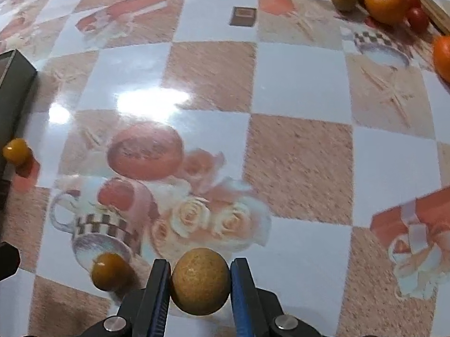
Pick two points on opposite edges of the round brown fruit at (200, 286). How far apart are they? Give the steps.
Actual span ~ 2.7 cm
Opposite edges: (199, 315), (203, 247)
Span in the image = sqrt((203 - 199)**2 + (315 - 247)**2) = 68 px
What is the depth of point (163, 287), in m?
0.099
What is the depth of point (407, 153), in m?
0.149
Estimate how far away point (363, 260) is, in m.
0.140
